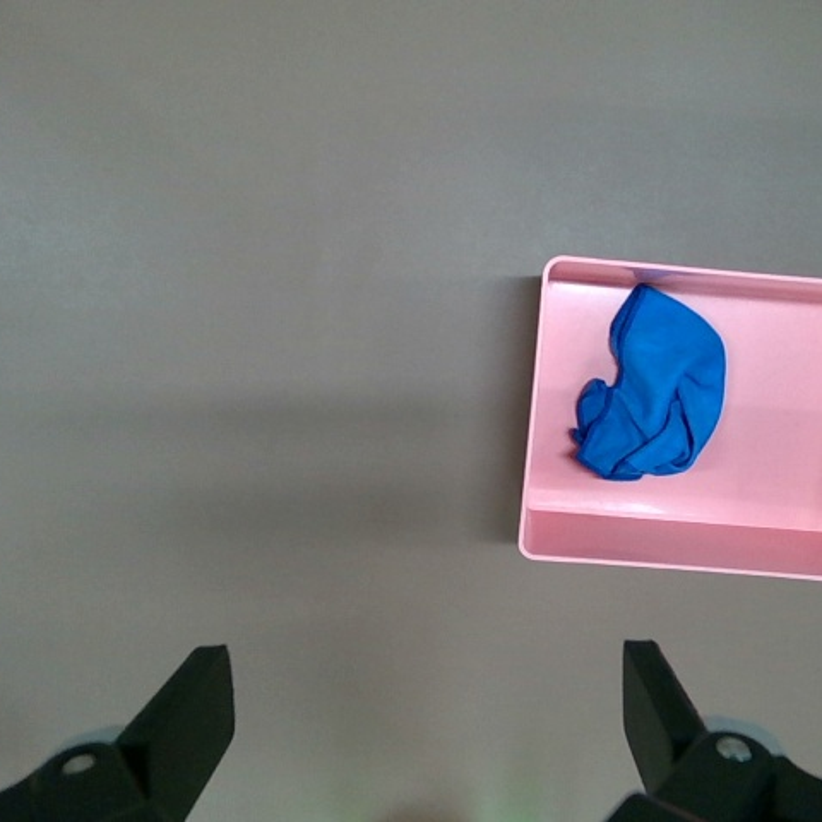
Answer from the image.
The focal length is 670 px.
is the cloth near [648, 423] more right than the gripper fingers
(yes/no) Yes.
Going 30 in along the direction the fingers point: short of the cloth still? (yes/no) No.
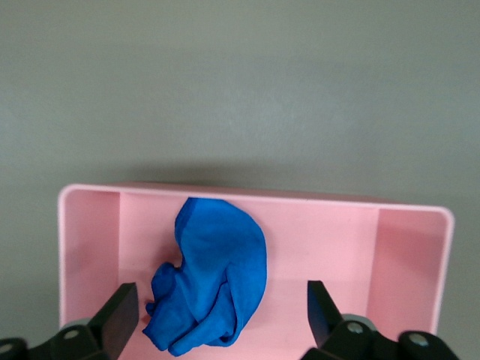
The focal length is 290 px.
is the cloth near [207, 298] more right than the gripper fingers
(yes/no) No.
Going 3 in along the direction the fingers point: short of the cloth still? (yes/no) Yes.
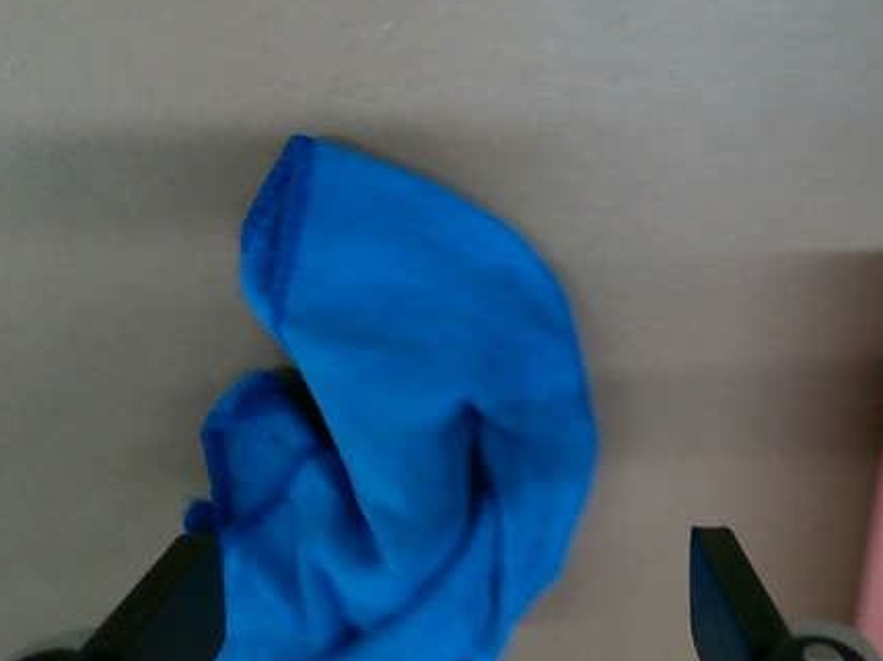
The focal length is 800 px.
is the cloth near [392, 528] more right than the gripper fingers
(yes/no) No.
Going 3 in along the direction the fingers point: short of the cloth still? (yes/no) No.
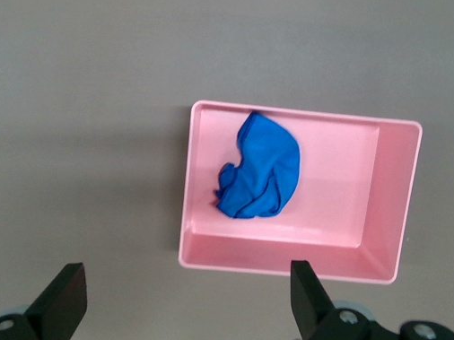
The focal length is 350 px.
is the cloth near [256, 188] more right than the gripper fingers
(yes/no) Yes.
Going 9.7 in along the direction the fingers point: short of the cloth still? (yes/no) Yes.
